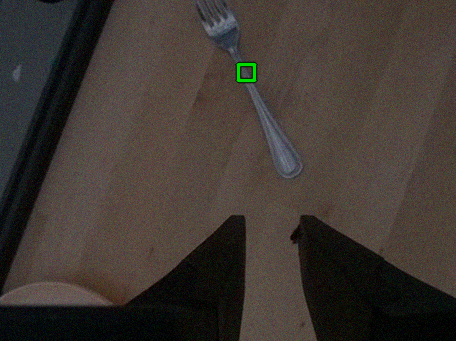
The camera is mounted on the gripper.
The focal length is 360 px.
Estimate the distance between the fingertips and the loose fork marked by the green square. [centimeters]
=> ~21.8 centimeters
